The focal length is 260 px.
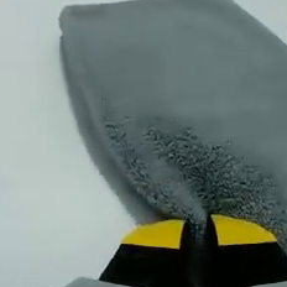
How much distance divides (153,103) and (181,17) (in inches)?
4.63

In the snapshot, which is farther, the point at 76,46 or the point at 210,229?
the point at 76,46

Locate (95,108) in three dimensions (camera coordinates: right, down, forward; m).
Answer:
(-0.032, -0.022, 0.170)

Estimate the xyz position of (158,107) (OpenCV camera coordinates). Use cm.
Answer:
(0.9, -2.2, 16.1)

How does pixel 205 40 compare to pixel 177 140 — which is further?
pixel 205 40

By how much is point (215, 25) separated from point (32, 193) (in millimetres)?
208

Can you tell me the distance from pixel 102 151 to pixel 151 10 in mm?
156

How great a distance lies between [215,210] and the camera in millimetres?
125

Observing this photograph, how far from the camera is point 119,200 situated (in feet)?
0.473

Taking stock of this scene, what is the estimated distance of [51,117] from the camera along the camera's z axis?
17.9 cm

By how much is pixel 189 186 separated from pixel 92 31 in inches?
6.31

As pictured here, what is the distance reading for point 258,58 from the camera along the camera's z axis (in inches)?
7.65

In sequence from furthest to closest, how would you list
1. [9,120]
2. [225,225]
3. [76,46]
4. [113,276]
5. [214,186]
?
[76,46] → [9,120] → [214,186] → [225,225] → [113,276]

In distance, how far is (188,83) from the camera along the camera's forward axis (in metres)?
0.176

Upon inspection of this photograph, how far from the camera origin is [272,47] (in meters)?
0.203

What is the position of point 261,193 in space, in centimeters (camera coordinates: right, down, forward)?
(6.0, 2.8, 12.7)

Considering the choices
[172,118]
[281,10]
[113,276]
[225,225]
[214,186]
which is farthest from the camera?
[281,10]

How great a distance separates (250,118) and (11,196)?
158 millimetres

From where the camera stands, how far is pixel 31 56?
0.220 metres

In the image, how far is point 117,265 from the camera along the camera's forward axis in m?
0.082

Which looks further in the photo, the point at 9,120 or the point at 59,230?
the point at 9,120

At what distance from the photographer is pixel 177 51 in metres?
0.198

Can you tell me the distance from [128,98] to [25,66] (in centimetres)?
11.3
